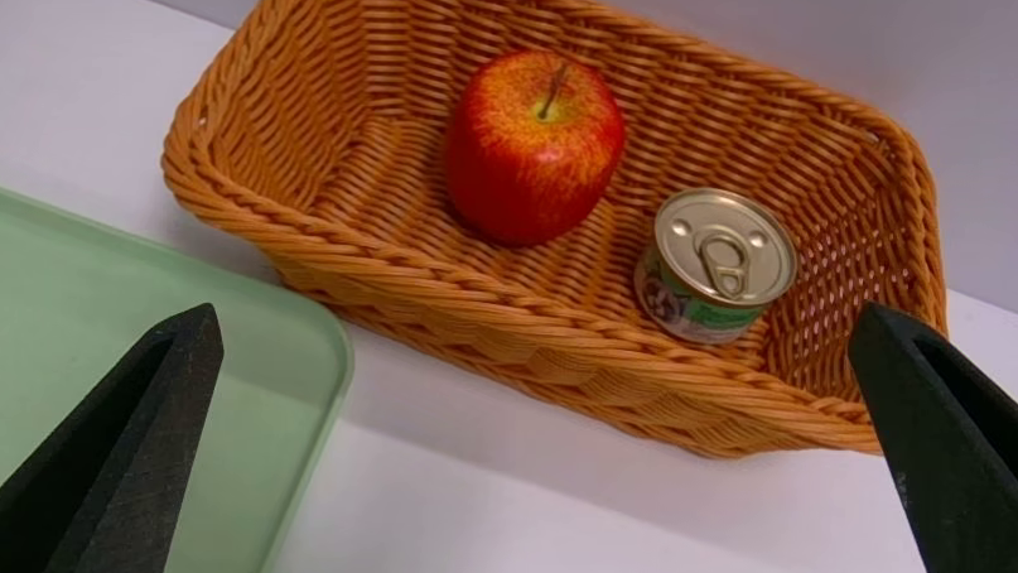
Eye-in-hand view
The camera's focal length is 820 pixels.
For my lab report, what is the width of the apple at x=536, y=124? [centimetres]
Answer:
~7.1 cm
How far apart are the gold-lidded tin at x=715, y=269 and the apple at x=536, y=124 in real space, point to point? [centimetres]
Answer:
~10.1 cm
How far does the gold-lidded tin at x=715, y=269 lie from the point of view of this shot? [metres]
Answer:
~0.358 m
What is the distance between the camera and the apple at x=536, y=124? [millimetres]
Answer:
~340 mm
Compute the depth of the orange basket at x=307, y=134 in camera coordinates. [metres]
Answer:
~0.369 m
